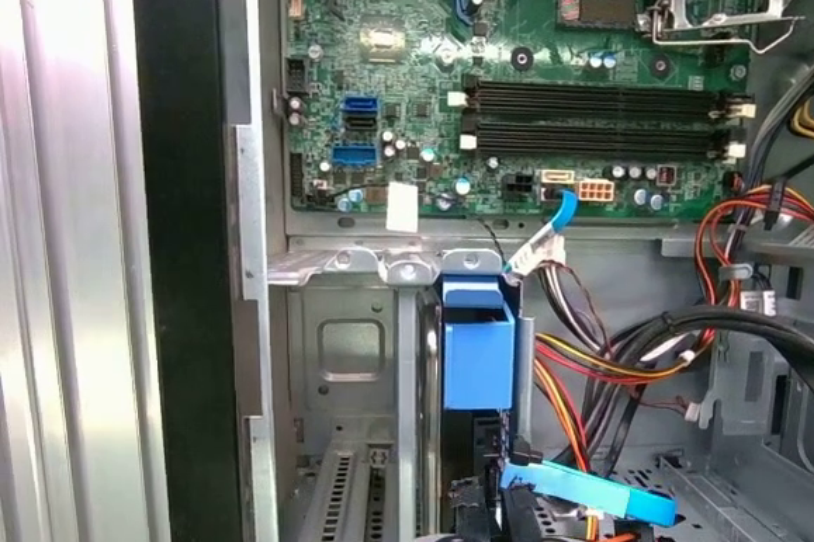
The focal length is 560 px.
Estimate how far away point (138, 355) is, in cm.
32.1
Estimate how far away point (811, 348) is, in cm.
23.5
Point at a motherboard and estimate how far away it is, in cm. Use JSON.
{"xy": [492, 86], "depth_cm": 29.3}
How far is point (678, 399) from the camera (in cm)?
35.4
